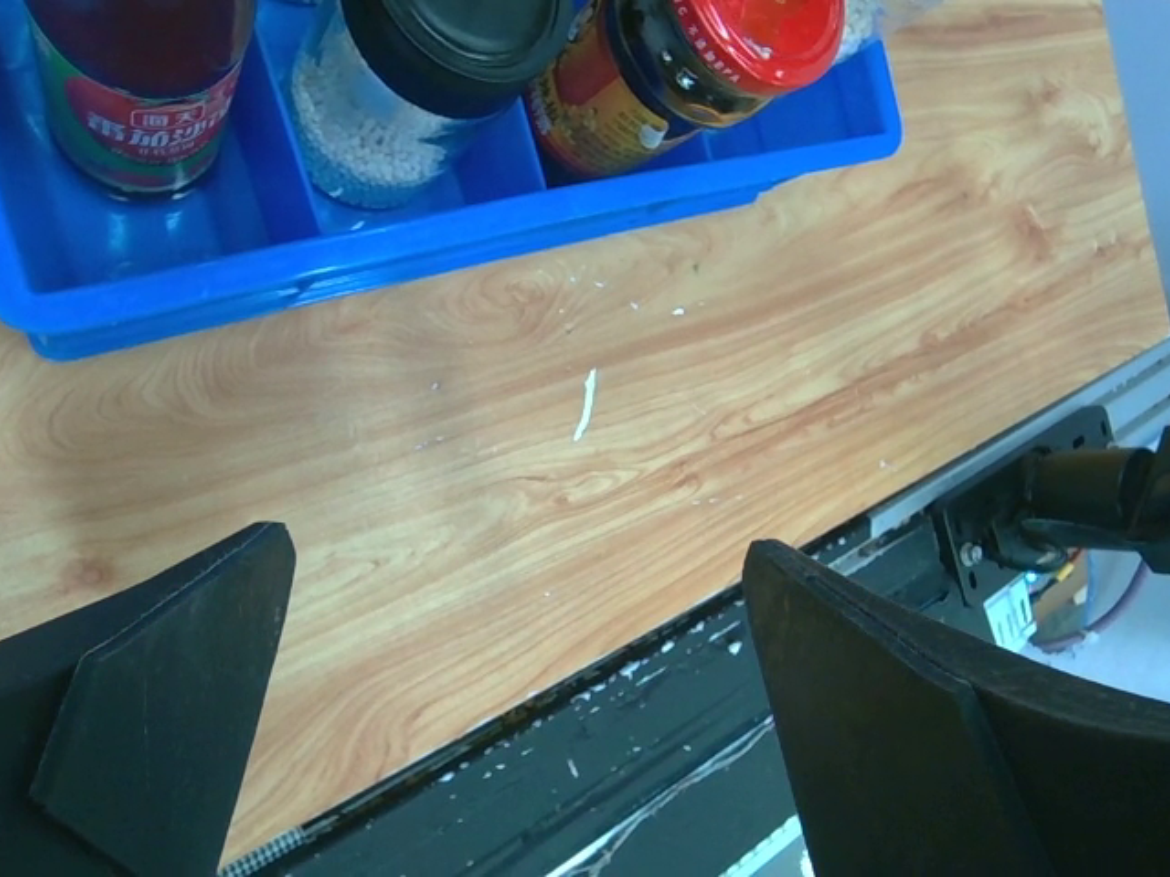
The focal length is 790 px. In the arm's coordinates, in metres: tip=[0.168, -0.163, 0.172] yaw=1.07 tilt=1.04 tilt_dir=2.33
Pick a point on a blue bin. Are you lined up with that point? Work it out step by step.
Blue bin: pixel (317, 251)
Spot straight below the gripper: (311, 526)
Gap right in the picture ≈ -0.022 m
Gap up in the picture ≈ 0.077 m
Picture right, in the arm's axes = (cos(yaw), sin(yaw)) = (cos(1.07), sin(1.07)) = (0.480, 0.877)
Picture up, in the arm's axes = (-sin(yaw), cos(yaw)) = (-0.877, 0.480)
Move = gap right × picture right + gap up × picture up = -0.022 × (0.480, 0.877) + 0.077 × (-0.877, 0.480) = (-0.078, 0.018) m
New position = tip + move = (0.168, -0.163) + (-0.078, 0.018) = (0.090, -0.145) m
Distance to move = √((-0.078)² + 0.018²) = 0.080 m
Lined up (within 0.02 m)? 0.080 ≥ 0.02, so no
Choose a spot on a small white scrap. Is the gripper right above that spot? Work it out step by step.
Small white scrap: pixel (591, 379)
Spot straight below the gripper: (311, 526)
Gap right in the picture ≈ 0.124 m
Gap up in the picture ≈ 0.068 m
Picture right, in the arm's axes = (cos(yaw), sin(yaw)) = (cos(1.07), sin(1.07)) = (0.480, 0.877)
Picture up, in the arm's axes = (-sin(yaw), cos(yaw)) = (-0.877, 0.480)
Move = gap right × picture right + gap up × picture up = 0.124 × (0.480, 0.877) + 0.068 × (-0.877, 0.480) = (0.000, 0.141) m
New position = tip + move = (0.168, -0.163) + (0.000, 0.141) = (0.168, -0.022) m
Distance to move = √(0.000² + 0.141²) = 0.141 m
Lined up (within 0.02 m)? 0.141 ≥ 0.02, so no
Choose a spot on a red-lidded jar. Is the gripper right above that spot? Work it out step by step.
Red-lidded jar: pixel (671, 68)
Spot straight below the gripper: (311, 526)
Gap right in the picture ≈ 0.072 m
Gap up in the picture ≈ 0.139 m
Picture right, in the arm's axes = (cos(yaw), sin(yaw)) = (cos(1.07), sin(1.07)) = (0.480, 0.877)
Picture up, in the arm's axes = (-sin(yaw), cos(yaw)) = (-0.877, 0.480)
Move = gap right × picture right + gap up × picture up = 0.072 × (0.480, 0.877) + 0.139 × (-0.877, 0.480) = (-0.087, 0.130) m
New position = tip + move = (0.168, -0.163) + (-0.087, 0.130) = (0.081, -0.033) m
Distance to move = √((-0.087)² + 0.130²) = 0.156 m
Lined up (within 0.02 m)? 0.156 ≥ 0.02, so no
